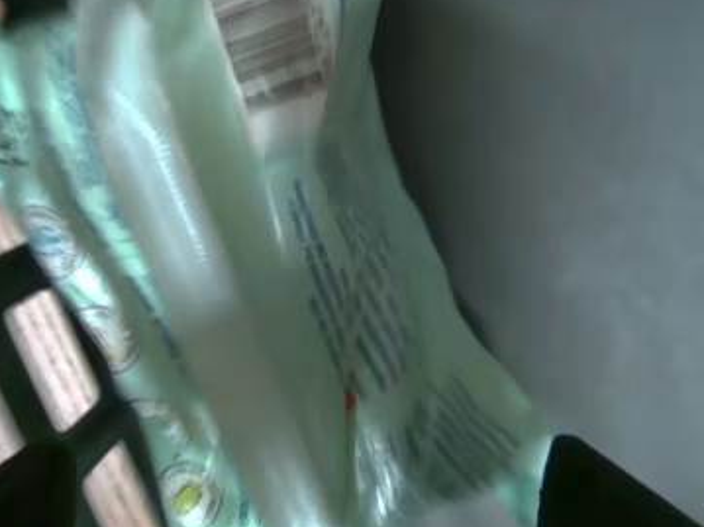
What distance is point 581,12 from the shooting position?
0.123m

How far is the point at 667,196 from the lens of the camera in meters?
0.130

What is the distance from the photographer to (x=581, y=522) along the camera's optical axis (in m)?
0.076

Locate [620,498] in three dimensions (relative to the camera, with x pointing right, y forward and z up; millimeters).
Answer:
(30, 74, -26)

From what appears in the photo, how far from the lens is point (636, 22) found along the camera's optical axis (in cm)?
12.1

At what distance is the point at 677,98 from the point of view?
0.124 meters

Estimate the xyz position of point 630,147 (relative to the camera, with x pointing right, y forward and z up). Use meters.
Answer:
(0.054, 0.128, 0.023)

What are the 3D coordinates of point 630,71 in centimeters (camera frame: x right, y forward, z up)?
(5.2, 12.4, 3.6)

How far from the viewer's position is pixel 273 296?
103mm

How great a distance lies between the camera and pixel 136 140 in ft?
0.302

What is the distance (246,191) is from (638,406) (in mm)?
101

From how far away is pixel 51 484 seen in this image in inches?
3.30

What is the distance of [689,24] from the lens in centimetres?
12.0
